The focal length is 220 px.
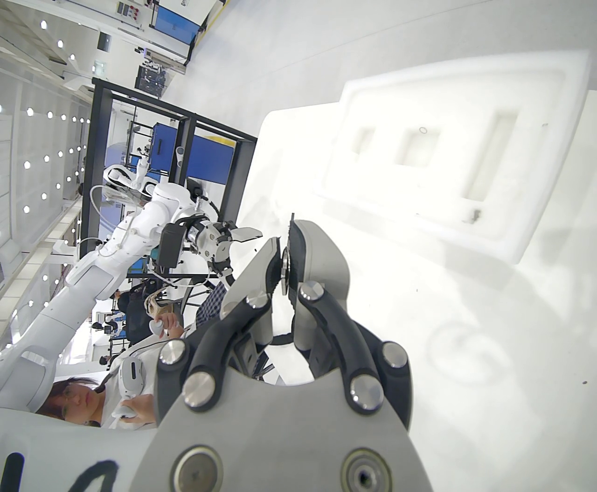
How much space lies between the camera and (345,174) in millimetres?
369

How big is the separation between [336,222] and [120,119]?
542.7 cm

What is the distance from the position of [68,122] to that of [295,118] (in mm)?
6931

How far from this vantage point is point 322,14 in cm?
149.8

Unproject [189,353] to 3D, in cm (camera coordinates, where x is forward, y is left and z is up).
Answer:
(7.0, 3.2, -3.7)

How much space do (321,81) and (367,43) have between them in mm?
368

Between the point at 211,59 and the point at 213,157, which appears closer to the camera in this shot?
the point at 213,157

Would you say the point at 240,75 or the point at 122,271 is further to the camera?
the point at 240,75

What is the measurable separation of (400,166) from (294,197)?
0.905 feet

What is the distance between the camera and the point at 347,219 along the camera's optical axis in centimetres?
40.1

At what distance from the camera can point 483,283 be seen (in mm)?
235

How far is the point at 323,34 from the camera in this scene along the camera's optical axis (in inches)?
57.98

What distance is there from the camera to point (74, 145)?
4911 millimetres

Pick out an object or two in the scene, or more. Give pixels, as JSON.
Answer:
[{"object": "key", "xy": [284, 267]}]

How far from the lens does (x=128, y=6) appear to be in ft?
13.218

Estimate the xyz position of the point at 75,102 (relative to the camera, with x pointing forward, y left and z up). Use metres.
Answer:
(4.742, 4.851, 3.107)

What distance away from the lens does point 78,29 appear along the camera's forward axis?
417.2 cm

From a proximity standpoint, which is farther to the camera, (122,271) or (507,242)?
(122,271)
